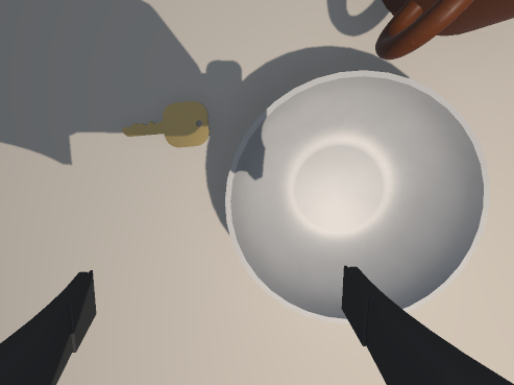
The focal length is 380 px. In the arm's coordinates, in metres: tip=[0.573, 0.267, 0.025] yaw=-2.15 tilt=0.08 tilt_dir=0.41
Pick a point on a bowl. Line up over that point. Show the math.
Bowl: pixel (357, 192)
Going straight down, the gripper lands at: (228, 208)
Error right in the picture ≈ 0.080 m
Error up in the picture ≈ 0.012 m
Picture right, in the arm's axes = (cos(yaw), sin(yaw)) = (cos(-2.15), sin(-2.15)) = (-0.547, -0.837)
Picture up, in the arm's axes = (-sin(yaw), cos(yaw)) = (0.837, -0.547)
Move = error right × picture right + error up × picture up = 0.080 × (-0.547, -0.837) + 0.012 × (0.837, -0.547) = (-0.034, -0.074) m
Goal = tip + move = (0.573, 0.267) + (-0.034, -0.074) = (0.539, 0.193) m
Length of the move = √((-0.034)² + (-0.074)²) = 0.081 m
Already lined up (within 0.02 m)? 0.081 ≥ 0.02, so no
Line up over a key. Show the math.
Key: pixel (177, 125)
Going straight down, the gripper lands at: (228, 208)
Error right in the picture ≈ -0.031 m
Error up in the picture ≈ 0.054 m
Picture right, in the arm's axes = (cos(yaw), sin(yaw)) = (cos(-2.15), sin(-2.15)) = (-0.547, -0.837)
Picture up, in the arm's axes = (-sin(yaw), cos(yaw)) = (0.837, -0.547)
Move = error right × picture right + error up × picture up = -0.031 × (-0.547, -0.837) + 0.054 × (0.837, -0.547) = (0.062, -0.004) m
Goal = tip + move = (0.573, 0.267) + (0.062, -0.004) = (0.635, 0.263) m
Length of the move = √(0.062² + (-0.004)²) = 0.062 m
Already lined up (within 0.02 m)? 0.062 ≥ 0.02, so no
